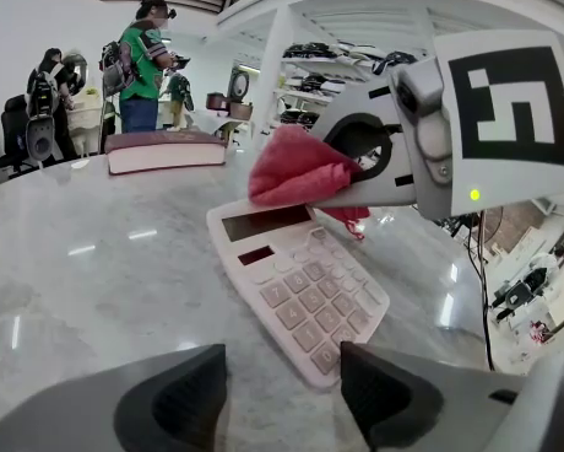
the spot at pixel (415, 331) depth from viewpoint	14.4cm
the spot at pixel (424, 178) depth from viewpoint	10.3cm
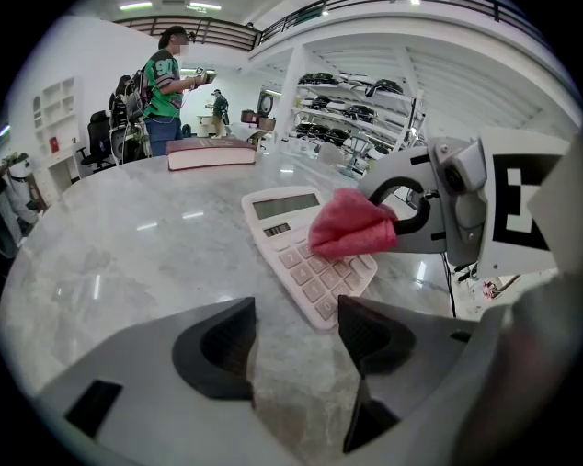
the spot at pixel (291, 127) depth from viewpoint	220.0cm
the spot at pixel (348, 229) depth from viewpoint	11.9cm
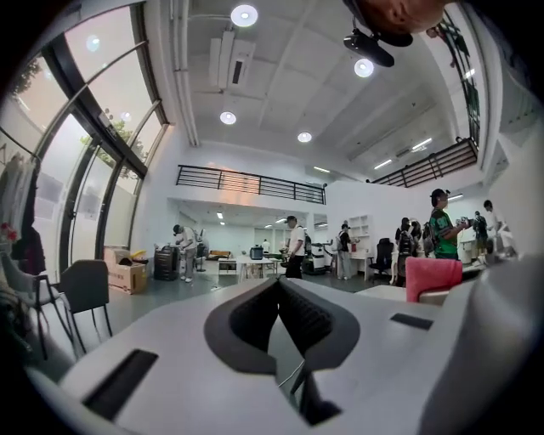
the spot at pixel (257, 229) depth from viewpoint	632.7cm
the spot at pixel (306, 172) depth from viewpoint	547.7cm
